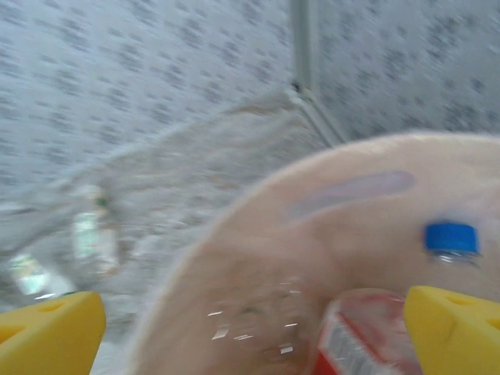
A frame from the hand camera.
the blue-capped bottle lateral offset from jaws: 5.1 in right.
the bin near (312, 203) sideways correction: 1.3 in right.
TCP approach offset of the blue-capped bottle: 3.6 in.
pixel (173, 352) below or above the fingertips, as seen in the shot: Below.
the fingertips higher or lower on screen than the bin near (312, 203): Lower.
